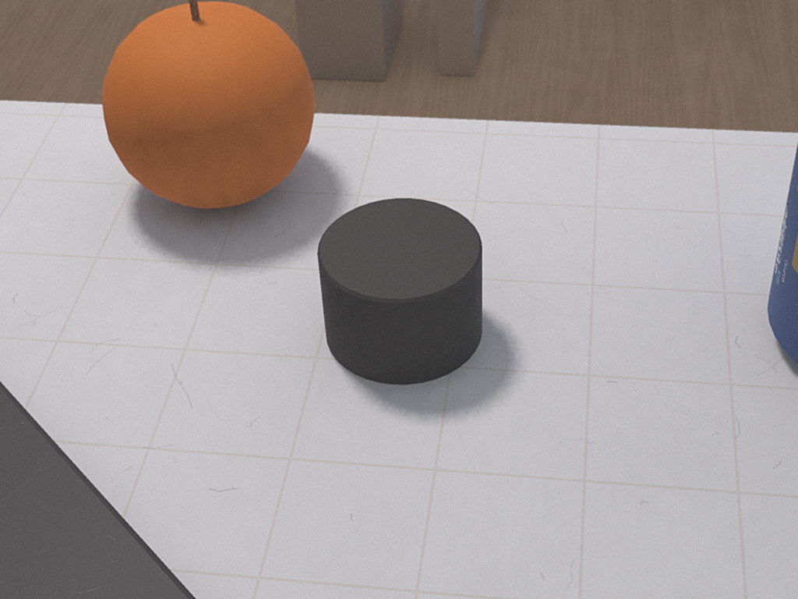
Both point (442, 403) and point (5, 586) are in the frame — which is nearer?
point (5, 586)

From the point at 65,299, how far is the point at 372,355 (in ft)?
0.338

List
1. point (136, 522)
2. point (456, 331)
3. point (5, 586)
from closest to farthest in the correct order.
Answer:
point (5, 586)
point (136, 522)
point (456, 331)

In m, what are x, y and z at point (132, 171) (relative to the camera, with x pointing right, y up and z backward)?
(-0.083, 0.040, -0.415)

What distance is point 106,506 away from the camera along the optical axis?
327 millimetres

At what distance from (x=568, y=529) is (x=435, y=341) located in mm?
64

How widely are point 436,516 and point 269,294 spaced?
0.327ft

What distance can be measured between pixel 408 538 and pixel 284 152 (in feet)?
0.448

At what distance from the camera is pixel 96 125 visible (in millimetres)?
474

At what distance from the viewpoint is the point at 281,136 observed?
406 mm

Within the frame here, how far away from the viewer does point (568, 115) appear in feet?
6.084

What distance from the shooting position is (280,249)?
41.8 cm

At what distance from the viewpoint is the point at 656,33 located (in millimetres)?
2008

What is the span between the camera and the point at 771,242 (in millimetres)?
410

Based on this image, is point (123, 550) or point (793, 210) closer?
point (123, 550)

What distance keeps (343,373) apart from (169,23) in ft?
0.399

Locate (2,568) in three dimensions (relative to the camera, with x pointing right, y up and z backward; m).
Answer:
(-0.093, -0.063, -0.314)

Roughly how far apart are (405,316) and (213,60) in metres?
0.103

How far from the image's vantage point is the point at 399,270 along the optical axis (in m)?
0.359

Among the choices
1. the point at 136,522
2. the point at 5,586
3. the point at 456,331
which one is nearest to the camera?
the point at 5,586

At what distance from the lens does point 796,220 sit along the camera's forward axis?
34.4 cm

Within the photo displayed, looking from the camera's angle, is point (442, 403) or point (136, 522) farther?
point (442, 403)

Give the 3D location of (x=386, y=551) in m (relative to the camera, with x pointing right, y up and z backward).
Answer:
(-0.003, -0.062, -0.328)
